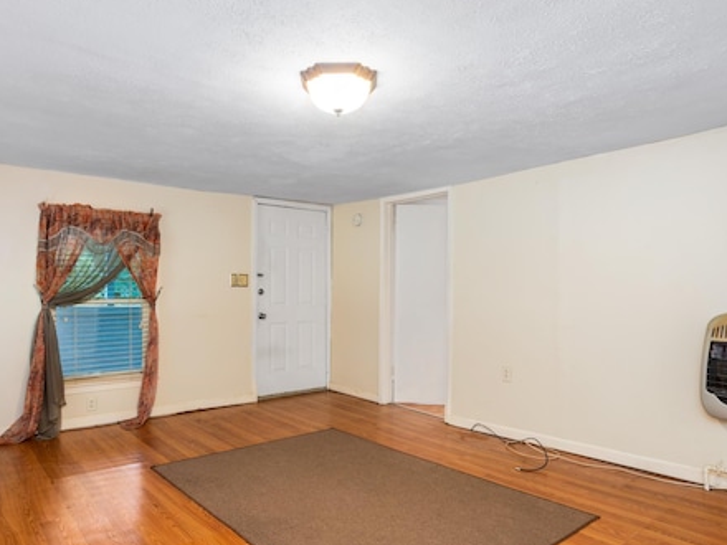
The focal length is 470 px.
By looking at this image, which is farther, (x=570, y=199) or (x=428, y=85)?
(x=570, y=199)

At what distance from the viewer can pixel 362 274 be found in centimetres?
534

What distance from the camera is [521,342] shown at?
3962mm

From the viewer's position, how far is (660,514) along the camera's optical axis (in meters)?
2.64

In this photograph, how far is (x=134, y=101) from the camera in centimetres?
247

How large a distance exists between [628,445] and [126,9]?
12.4 feet

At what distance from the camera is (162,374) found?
174 inches

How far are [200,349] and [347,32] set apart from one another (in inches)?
144

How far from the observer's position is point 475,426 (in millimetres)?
4208

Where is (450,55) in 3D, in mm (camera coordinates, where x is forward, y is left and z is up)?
(2048, -352, 891)

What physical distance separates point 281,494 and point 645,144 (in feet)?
10.8

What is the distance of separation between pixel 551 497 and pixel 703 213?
2.00 m

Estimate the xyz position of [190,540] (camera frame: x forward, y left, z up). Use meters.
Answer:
(2.24, 0.86, -1.34)

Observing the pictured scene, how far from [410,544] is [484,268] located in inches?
99.5

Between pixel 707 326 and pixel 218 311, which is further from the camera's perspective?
pixel 218 311

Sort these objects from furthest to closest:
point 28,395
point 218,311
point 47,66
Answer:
1. point 218,311
2. point 28,395
3. point 47,66

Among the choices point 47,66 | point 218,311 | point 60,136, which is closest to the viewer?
point 47,66

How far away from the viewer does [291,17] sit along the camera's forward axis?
1744 millimetres

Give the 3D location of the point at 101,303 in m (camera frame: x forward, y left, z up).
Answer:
(4.15, 2.37, -0.28)

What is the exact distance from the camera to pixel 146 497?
2.68 metres

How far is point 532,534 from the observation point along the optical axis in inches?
94.2

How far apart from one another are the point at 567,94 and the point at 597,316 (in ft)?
5.72

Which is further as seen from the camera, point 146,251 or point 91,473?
point 146,251
